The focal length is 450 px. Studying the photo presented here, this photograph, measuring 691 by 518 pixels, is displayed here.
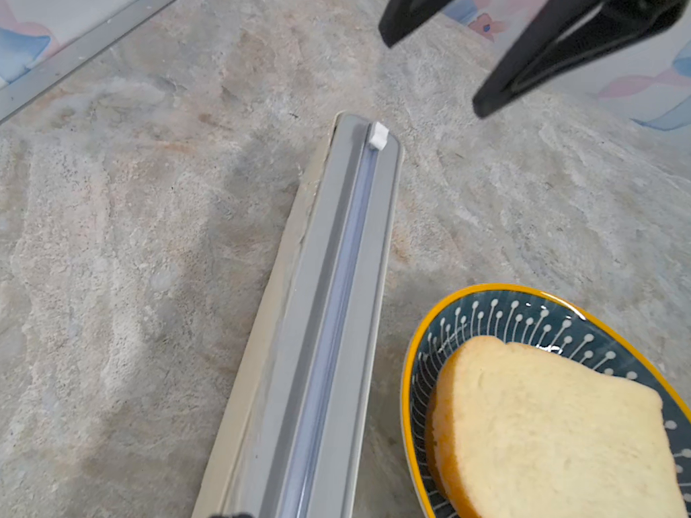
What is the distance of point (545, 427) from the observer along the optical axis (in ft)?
0.89

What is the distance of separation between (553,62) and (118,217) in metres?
0.24

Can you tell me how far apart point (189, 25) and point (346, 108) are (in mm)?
163

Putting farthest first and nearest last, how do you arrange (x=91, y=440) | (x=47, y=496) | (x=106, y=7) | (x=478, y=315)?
(x=106, y=7) > (x=478, y=315) > (x=91, y=440) > (x=47, y=496)

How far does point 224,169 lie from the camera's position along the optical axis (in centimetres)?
33.1

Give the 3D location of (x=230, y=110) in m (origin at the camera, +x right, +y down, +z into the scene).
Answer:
(-0.097, -0.116, 0.369)

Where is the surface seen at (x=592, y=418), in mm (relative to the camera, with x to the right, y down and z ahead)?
(130, 83, 288)

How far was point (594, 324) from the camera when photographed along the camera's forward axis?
344 millimetres

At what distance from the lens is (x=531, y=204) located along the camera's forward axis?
0.47m

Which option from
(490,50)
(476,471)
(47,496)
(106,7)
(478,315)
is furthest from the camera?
(490,50)

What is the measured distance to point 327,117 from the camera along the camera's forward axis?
41.7 centimetres

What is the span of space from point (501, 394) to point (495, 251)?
164 millimetres

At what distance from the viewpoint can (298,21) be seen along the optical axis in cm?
48.6

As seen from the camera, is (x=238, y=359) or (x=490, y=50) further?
(x=490, y=50)

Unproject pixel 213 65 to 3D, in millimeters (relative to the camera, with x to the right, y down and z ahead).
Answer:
(-118, -162, 391)

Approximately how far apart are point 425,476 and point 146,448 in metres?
0.15

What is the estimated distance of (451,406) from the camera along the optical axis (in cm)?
25.2

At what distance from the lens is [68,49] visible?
335 millimetres

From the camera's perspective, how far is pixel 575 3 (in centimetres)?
17.3

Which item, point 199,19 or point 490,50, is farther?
point 490,50

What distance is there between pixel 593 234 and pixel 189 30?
0.41 metres

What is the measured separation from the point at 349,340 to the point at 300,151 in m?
0.20

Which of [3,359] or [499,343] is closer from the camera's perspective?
[3,359]
